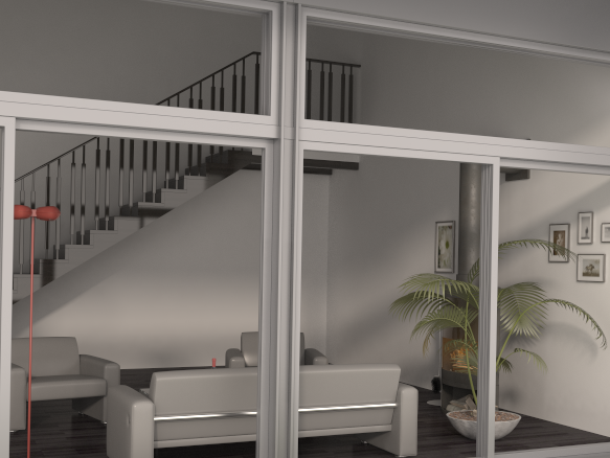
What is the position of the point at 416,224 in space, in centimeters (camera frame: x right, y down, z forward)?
(133, -6, 1091)

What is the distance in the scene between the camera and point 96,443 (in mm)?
7312

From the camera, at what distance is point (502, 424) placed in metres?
7.31

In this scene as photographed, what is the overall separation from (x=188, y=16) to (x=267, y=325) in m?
8.73

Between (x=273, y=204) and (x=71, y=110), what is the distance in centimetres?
134

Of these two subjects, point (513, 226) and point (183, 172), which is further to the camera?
point (183, 172)

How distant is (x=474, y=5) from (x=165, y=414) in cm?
347

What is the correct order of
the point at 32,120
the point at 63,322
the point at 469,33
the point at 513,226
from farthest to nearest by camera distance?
1. the point at 63,322
2. the point at 513,226
3. the point at 469,33
4. the point at 32,120

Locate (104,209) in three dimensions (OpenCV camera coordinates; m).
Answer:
(-2.56, -0.24, 12.18)

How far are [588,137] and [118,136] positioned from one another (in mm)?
4364

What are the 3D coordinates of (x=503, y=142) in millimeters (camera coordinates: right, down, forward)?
(1413, -615, 6527)

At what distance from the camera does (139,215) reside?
37.2ft

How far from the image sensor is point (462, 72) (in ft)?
33.0

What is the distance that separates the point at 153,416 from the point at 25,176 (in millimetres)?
5610

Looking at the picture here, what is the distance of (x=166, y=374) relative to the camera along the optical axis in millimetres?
6100

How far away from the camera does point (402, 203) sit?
11.3 metres

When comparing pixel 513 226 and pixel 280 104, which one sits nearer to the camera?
pixel 280 104

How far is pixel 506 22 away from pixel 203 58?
25.9ft

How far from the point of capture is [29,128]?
17.8 feet

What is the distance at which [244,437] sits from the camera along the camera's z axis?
6.40 metres

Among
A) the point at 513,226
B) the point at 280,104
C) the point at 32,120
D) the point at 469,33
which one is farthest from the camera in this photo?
the point at 513,226

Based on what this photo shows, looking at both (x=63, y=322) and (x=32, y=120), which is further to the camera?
(x=63, y=322)

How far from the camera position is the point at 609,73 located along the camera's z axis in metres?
7.83
